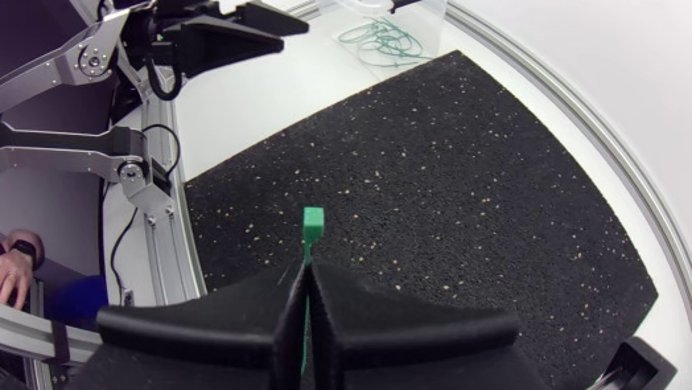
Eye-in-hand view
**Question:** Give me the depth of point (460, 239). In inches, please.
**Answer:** About 14.3 in

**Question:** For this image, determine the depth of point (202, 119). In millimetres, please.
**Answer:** About 567 mm

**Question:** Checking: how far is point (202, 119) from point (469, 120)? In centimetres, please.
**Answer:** About 51.6 cm

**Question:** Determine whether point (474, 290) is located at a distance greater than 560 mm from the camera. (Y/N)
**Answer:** N

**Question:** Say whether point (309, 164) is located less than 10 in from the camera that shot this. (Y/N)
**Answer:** N

